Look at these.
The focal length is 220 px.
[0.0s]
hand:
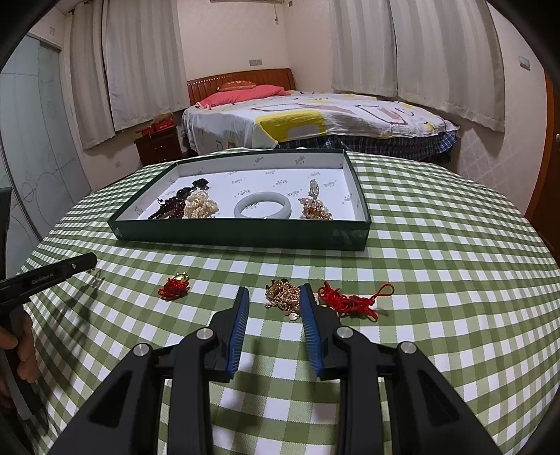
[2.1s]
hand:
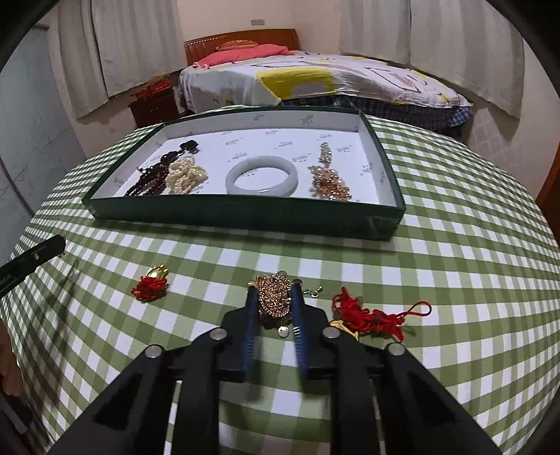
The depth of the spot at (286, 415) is 8.5 cm.
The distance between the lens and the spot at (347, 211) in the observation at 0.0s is 24.9 cm.
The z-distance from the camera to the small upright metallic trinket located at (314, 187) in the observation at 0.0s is 29.0 cm.
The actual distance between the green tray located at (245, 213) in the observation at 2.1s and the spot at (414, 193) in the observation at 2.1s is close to 17.0 cm.
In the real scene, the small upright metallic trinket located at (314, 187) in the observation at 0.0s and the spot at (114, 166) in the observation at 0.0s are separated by 268.2 cm, point to point.
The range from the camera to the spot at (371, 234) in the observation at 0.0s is 21.4 cm.
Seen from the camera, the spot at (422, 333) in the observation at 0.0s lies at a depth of 12.2 cm.
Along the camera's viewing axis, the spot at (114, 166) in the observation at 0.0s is 193.9 cm out.
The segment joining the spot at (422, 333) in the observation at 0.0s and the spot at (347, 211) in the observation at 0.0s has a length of 16.7 cm.
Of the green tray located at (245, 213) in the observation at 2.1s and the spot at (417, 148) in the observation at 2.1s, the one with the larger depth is the spot at (417, 148) in the observation at 2.1s.
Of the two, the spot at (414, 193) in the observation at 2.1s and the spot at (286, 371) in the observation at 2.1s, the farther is the spot at (414, 193) in the observation at 2.1s.
